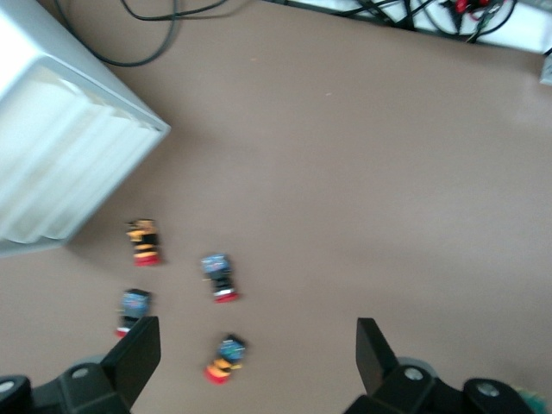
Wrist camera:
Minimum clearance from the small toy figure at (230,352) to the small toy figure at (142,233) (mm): 166 millimetres
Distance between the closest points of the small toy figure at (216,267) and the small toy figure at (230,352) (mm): 51 millimetres
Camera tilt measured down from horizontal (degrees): 86 deg
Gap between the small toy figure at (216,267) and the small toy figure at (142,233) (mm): 69 millimetres
